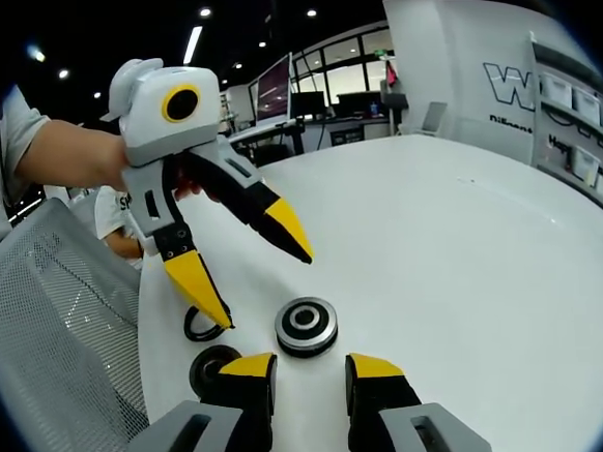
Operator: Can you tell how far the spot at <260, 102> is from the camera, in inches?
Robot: 31.6 in
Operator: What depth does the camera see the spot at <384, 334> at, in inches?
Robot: 5.2 in
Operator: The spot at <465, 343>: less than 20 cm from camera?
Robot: Yes
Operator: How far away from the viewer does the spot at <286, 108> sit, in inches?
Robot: 24.2 in
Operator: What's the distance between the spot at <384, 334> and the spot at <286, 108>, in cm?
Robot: 66.5 cm
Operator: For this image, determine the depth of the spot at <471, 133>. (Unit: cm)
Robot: 79.9 cm
